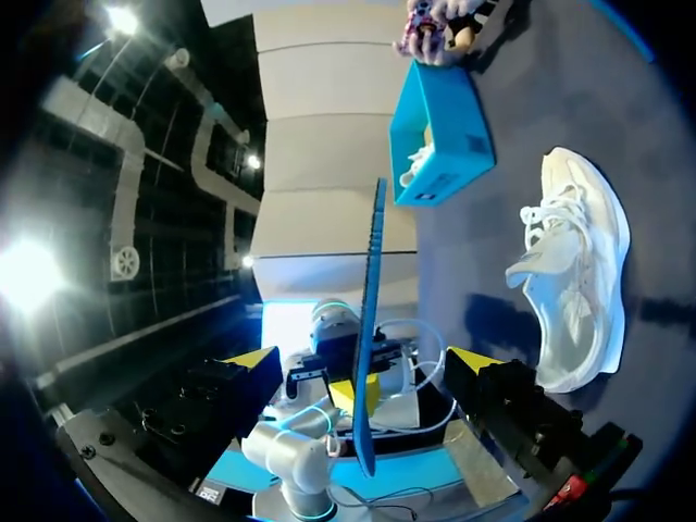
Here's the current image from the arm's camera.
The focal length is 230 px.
Q: Which is nearest the camera out of point (310,215) and point (539,221)?
A: point (539,221)
Q: How far away from the viewer does point (394,214) sit? (in cm)
A: 197
Q: Okay, how far behind point (298,263) does point (216,197) sit? (in cm)
A: 261
Q: Depth of point (199,143) from the viewer? (in cm)
A: 350
Q: Tell me if point (190,236) is nearer to the camera than 300 cm.
A: Nope.
Q: Report the point-to-point distance between point (539,221) and point (216,197). (in cm)
A: 586
Q: How much distance lies between point (394,214) and point (199,143), point to point? (in cm)
A: 472
